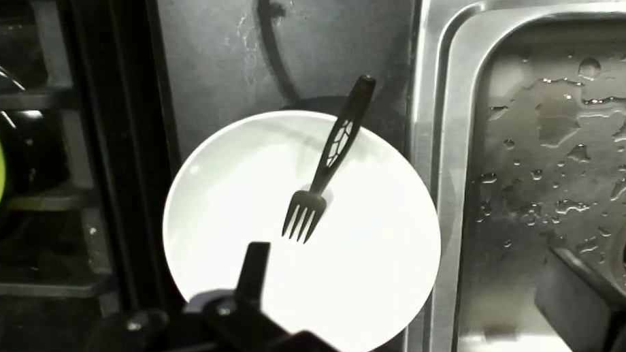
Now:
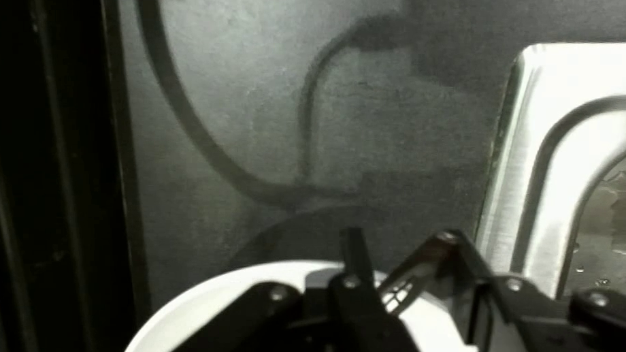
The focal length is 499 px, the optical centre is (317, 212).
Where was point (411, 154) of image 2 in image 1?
[355, 56]
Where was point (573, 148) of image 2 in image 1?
[461, 41]
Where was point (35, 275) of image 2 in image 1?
[111, 140]
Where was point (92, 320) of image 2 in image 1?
[146, 185]
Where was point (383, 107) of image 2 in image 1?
[333, 23]
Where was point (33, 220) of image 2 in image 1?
[109, 104]
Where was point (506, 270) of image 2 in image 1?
[430, 136]
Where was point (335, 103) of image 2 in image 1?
[300, 23]
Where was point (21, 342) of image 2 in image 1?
[106, 182]
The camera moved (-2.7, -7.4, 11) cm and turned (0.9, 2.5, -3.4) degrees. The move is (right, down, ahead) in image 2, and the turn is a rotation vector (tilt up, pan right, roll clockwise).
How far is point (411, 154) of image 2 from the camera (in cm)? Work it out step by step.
In image 1: (355, 56)
Lens distortion: small
With the camera's turn undone = (355, 56) rotated by (-0.9, -2.5, 3.4) degrees = (342, 67)
Disparity in y = 67 - 154 = -87 px
Pixels from centre = 67 - 212 = -145 px
Depth = (focal length · move down - pixels from centre · move ahead) / disparity = (499 · (-7.4) - (-145) · 11) / (-87) = (-3692.6 - (-1595)) / (-87) = -2097.6 / (-87) = 24.1 cm
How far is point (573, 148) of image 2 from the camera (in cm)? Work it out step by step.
In image 1: (461, 41)
Lens distortion: small
With the camera's turn undone = (461, 41) rotated by (-0.9, -2.5, 3.4) degrees = (446, 60)
Disparity in x = 446 - 573 = -127 px
Pixels from centre = 446 - 317 = 129 px
Depth = (focal length · move right - pixels from centre · move ahead) / disparity = (499 · (-2.7) - 129 · 11) / (-127) = (-1347.3 - 1419) / (-127) = -2766.3 / (-127) = 21.8 cm
